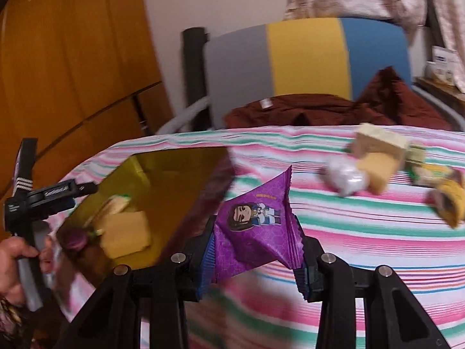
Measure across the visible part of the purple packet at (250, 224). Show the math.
Real size: about 4.2 cm
Endpoints: (213, 230), (296, 217)
Size in pixels = sqrt((296 - 213)^2 + (230 - 217)^2) = 84 px
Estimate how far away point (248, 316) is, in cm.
14.5
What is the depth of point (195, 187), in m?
0.33
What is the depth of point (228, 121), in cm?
89.6
